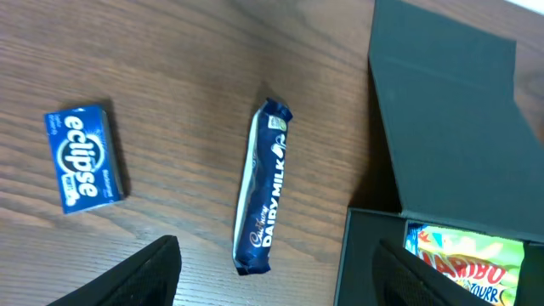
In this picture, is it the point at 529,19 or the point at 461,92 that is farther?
the point at 529,19

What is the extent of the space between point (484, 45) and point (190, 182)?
0.38 m

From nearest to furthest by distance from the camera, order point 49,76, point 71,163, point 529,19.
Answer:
point 71,163
point 49,76
point 529,19

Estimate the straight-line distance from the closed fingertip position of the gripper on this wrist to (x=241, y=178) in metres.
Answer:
0.16

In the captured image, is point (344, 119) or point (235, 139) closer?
point (235, 139)

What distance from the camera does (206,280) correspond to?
0.24 meters

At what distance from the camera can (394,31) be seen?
0.31m

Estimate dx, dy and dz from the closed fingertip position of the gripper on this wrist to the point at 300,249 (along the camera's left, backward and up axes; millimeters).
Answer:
(-25, -163, -56)

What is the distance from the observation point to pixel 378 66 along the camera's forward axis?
289mm

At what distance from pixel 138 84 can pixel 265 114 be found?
11.4 centimetres

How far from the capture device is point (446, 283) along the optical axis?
0.205 feet

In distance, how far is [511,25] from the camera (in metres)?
0.35

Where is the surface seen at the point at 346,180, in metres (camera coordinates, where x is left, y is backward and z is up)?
(-0.072, -0.276, -0.027)

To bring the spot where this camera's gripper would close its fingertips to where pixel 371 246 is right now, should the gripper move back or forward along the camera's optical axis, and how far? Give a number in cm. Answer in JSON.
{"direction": "forward", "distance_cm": 13.0}

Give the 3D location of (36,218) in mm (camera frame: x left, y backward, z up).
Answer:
(184, -212, -51)

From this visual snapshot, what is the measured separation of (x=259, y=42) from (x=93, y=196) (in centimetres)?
19.6

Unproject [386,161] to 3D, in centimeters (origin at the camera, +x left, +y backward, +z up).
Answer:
(-11.7, -28.8, -0.8)

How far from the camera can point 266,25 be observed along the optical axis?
0.27 m

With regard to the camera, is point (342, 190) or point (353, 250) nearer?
point (353, 250)

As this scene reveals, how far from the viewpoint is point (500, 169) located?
0.25 metres

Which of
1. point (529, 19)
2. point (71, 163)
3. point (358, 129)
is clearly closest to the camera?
point (71, 163)

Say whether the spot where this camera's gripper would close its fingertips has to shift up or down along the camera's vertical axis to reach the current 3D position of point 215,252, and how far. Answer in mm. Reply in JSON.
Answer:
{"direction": "down", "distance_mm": 53}

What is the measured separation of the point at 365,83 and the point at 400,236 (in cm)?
16.3

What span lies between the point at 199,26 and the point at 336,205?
214 millimetres

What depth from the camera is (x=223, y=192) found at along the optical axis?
24.7 centimetres

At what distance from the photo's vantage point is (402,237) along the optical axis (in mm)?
200

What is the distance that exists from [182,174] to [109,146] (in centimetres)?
6.0
